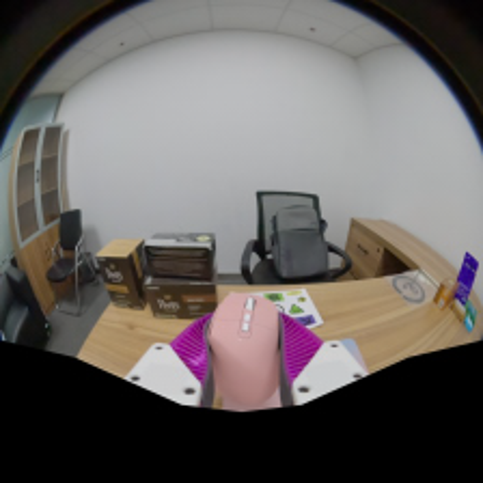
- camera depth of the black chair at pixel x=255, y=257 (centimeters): 174.6
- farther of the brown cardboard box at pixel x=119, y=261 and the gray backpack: gray backpack
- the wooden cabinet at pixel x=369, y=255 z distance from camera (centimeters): 100.9
